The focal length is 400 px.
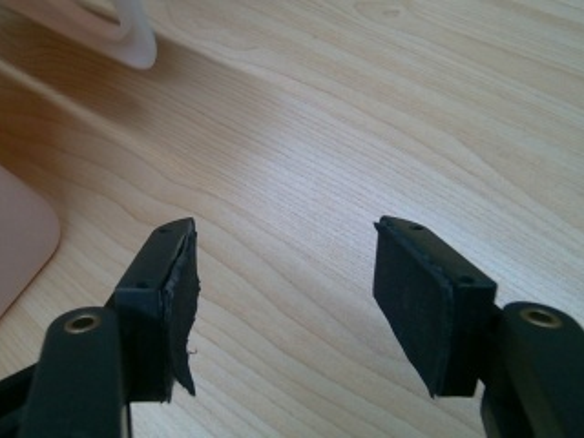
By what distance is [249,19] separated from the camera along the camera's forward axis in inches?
9.86

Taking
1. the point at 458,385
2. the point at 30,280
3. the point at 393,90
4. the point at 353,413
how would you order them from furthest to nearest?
the point at 393,90, the point at 30,280, the point at 353,413, the point at 458,385

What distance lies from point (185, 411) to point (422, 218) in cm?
13.7

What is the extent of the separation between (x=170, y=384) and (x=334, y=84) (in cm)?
19.2

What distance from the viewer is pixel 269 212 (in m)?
0.20

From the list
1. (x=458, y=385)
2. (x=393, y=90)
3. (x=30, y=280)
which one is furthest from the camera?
(x=393, y=90)

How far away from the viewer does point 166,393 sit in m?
0.07

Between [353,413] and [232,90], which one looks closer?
[353,413]

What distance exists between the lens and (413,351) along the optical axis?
88 mm

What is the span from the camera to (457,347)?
0.252 feet

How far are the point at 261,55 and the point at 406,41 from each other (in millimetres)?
84

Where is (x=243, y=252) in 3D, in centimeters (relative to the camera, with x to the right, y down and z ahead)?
(-2.4, 1.6, 19.0)

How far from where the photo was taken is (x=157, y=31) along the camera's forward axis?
0.25 metres

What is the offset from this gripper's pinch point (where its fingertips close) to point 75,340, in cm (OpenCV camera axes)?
(-3.3, 1.3, -5.3)

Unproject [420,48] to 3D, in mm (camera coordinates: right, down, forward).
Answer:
(73, -97, 232)

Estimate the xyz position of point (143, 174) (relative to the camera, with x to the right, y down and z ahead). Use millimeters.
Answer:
(-81, -24, 210)

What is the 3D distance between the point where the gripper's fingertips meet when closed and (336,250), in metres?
0.08

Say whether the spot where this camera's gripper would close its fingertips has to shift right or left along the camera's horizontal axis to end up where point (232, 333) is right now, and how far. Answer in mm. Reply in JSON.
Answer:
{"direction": "left", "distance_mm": 25}

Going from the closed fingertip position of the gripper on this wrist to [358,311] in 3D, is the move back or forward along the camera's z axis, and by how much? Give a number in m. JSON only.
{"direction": "forward", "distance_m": 0.065}

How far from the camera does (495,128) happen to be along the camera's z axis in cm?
20.9

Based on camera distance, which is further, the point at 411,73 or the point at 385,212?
the point at 411,73

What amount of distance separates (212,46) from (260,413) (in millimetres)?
208

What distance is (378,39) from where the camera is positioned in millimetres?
237

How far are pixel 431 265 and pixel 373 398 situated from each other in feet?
0.34

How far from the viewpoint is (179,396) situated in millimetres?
166

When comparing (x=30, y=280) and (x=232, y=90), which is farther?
(x=232, y=90)

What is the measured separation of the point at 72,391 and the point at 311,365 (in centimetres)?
13.0
